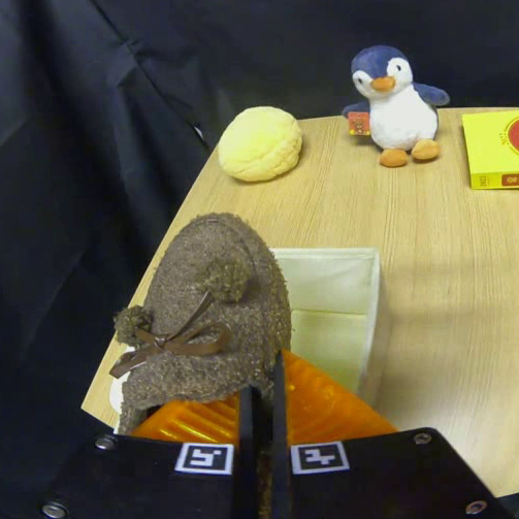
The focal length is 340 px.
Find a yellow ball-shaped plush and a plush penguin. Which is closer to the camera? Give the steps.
Yellow ball-shaped plush: pixel (262, 137), depth ~ 57.9 cm
Plush penguin: pixel (399, 103), depth ~ 49.0 cm
Depths: 49.0 < 57.9
Answer: plush penguin
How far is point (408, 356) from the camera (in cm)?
33.6
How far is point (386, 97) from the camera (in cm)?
49.2
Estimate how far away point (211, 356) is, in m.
0.116
